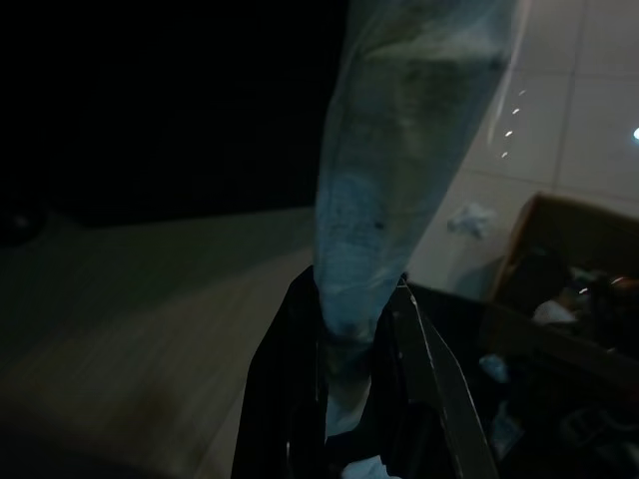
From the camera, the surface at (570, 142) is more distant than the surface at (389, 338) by 94.0 centimeters.
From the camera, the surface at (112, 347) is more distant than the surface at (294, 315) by 87.6 centimeters.
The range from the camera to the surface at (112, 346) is 94.7 centimeters.
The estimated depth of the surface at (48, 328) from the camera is 100.3 centimeters.
